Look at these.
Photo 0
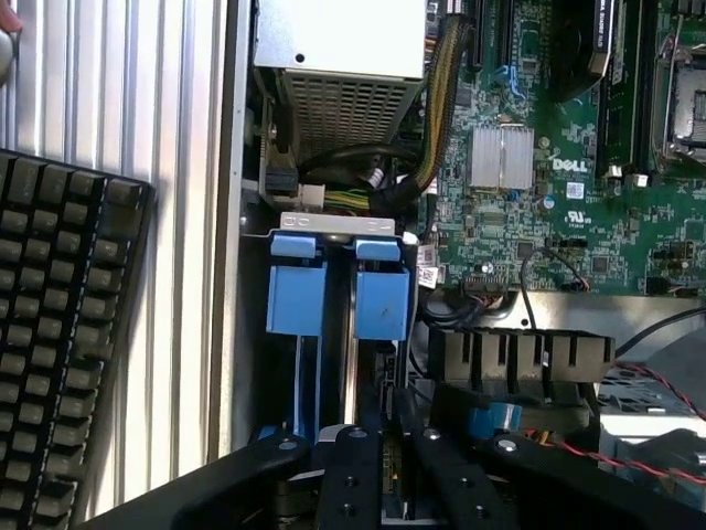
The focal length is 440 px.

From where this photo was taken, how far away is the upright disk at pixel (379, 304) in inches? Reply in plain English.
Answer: The distance between the lens and the upright disk at pixel (379, 304) is 6.8in.
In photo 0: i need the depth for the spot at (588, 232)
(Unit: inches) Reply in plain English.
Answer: The estimated depth of the spot at (588, 232) from the camera is 12.6in.
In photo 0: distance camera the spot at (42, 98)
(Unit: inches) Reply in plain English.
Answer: The estimated depth of the spot at (42, 98) from the camera is 12.4in.
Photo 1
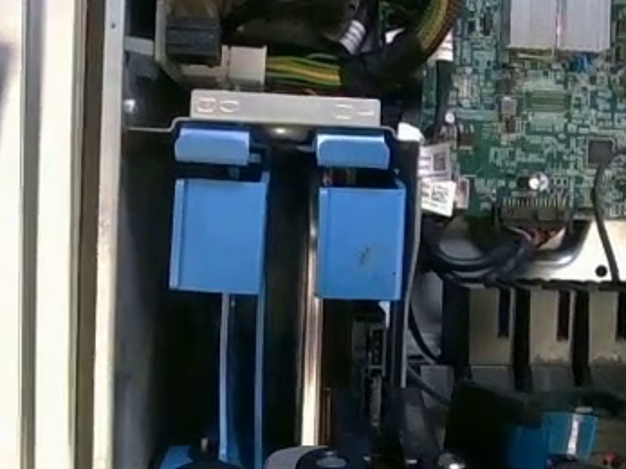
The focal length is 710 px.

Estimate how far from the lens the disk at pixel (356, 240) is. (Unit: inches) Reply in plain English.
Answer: In camera coordinates, the disk at pixel (356, 240) has a depth of 6.7in.
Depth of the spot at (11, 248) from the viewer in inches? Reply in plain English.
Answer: The spot at (11, 248) appears at a camera distance of 12.8in.
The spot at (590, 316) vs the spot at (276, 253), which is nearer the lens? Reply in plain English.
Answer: Out of the spot at (590, 316) and the spot at (276, 253), closest to the camera is the spot at (276, 253).
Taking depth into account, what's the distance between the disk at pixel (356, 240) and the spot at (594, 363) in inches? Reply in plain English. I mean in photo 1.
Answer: The distance of the disk at pixel (356, 240) from the spot at (594, 363) is about 4.6in.
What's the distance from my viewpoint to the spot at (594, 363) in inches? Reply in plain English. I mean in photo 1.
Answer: Looking through the camera, the spot at (594, 363) is about 9.4in away.
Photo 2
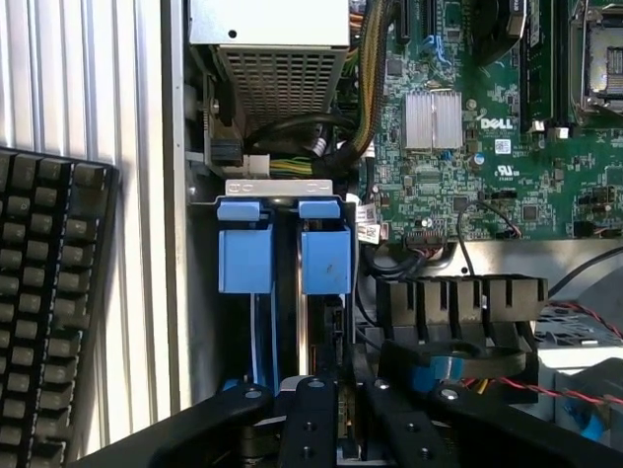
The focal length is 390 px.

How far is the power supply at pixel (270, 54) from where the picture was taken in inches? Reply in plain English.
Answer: The power supply at pixel (270, 54) appears at a camera distance of 6.3in.
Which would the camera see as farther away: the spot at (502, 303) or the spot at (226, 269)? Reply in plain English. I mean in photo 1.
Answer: Between the spot at (502, 303) and the spot at (226, 269), the one lying at greater depth is the spot at (502, 303).
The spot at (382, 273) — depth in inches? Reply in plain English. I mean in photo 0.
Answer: The spot at (382, 273) sits 6.8in from the camera.
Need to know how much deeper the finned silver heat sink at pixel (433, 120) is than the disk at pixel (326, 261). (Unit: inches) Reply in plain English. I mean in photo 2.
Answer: Depth-wise, the finned silver heat sink at pixel (433, 120) exceeds the disk at pixel (326, 261) by 5.3in.
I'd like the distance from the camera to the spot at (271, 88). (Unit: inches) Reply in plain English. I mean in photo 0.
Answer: The camera sees the spot at (271, 88) at a depth of 7.0in.
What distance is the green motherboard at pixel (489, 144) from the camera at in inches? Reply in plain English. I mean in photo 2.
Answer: The green motherboard at pixel (489, 144) lies at roughly 12.2in from the camera.
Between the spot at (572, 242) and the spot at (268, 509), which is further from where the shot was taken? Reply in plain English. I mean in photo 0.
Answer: Between the spot at (268, 509) and the spot at (572, 242), the one lying at greater depth is the spot at (572, 242).
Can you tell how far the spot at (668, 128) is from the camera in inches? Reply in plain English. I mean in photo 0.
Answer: The camera is separated from the spot at (668, 128) by 12.5in.
